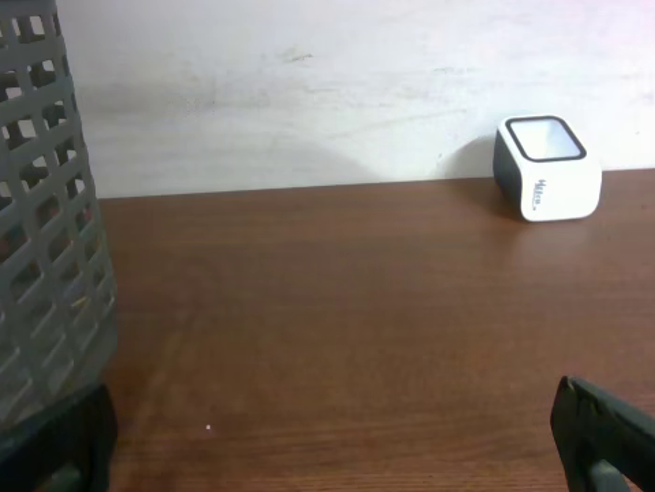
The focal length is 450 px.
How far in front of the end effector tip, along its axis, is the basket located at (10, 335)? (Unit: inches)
Around 4.2 in.
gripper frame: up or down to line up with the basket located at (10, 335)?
Down.
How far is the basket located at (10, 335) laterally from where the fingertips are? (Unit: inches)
Left: 6.4 in.
